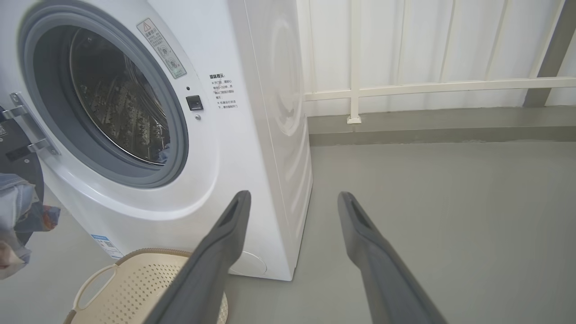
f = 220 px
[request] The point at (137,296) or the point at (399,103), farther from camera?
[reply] the point at (399,103)
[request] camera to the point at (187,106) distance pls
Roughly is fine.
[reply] 14 in
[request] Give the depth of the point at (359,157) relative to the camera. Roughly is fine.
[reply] 42 in
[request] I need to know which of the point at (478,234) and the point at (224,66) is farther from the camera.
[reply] the point at (478,234)
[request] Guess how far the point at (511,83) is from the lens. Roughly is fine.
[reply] 38 in
